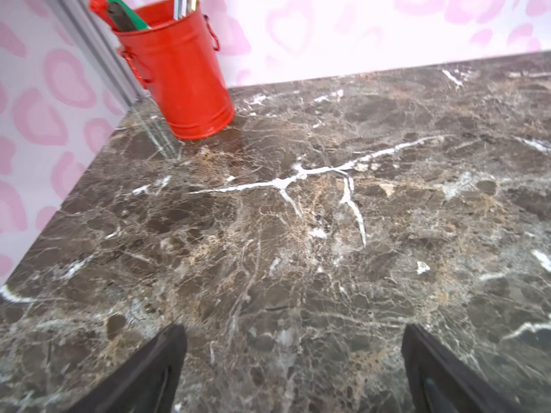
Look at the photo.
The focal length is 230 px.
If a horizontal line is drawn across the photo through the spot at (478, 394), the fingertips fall above it.
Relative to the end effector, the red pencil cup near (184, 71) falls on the left.
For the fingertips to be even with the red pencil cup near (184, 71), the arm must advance 8.6 in.
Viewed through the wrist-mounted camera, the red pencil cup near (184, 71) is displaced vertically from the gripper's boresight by 3.8 in up.
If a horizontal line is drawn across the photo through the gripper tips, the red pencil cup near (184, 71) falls above it.
